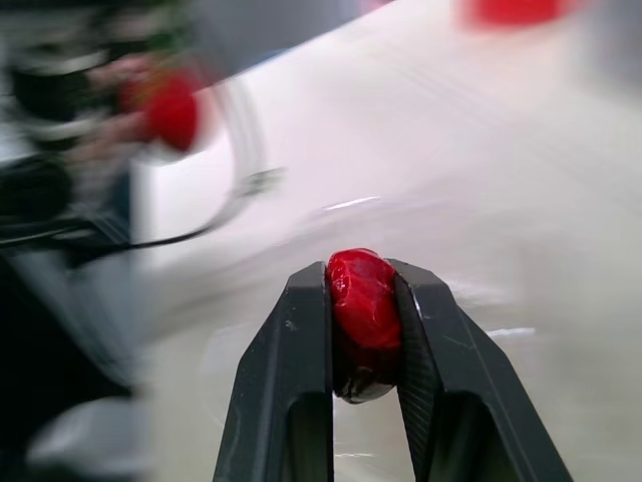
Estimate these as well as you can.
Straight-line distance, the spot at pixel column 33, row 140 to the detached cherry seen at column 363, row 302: 12 inches.
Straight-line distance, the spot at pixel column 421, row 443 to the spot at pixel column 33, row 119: 13 inches.
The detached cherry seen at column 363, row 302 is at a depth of 3 inches.
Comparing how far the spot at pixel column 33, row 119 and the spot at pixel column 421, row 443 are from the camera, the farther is the spot at pixel column 33, row 119.
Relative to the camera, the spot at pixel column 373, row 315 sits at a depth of 3 inches.
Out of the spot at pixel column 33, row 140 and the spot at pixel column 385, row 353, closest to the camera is the spot at pixel column 385, row 353.
